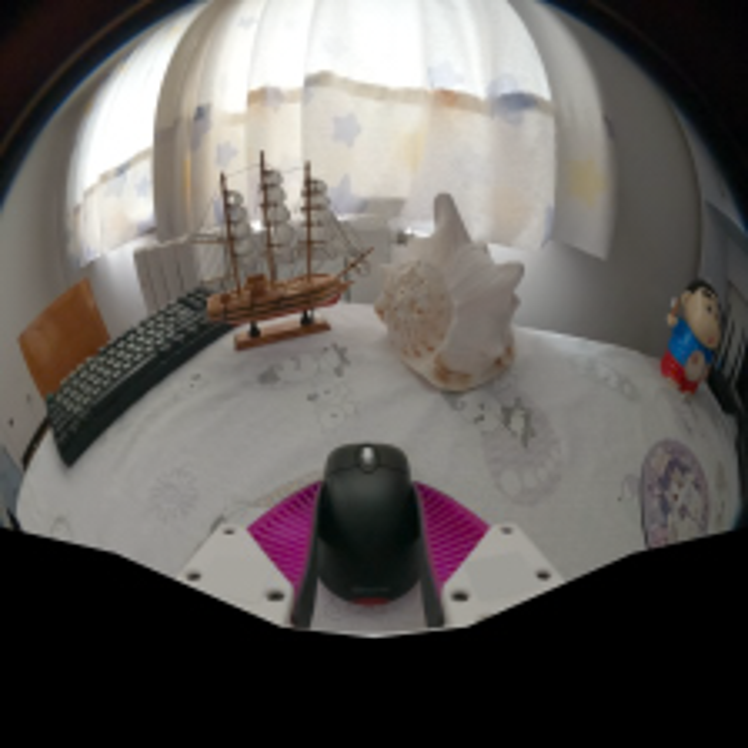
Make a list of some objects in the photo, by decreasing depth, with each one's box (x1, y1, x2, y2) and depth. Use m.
- white radiator: [134, 237, 200, 314], 0.663 m
- white radiator: [341, 217, 394, 304], 0.527 m
- wooden model sailing ship: [194, 154, 371, 351], 0.327 m
- large white seashell: [374, 194, 524, 391], 0.284 m

